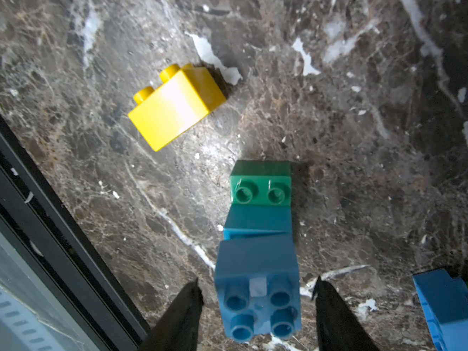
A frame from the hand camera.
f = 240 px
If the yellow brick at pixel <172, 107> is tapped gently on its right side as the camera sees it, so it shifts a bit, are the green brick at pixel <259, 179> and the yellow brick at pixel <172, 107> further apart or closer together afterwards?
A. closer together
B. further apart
B
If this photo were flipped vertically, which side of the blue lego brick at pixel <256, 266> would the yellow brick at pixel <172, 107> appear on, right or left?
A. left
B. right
A
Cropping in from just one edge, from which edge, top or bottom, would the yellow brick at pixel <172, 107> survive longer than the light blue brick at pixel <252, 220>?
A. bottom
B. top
A
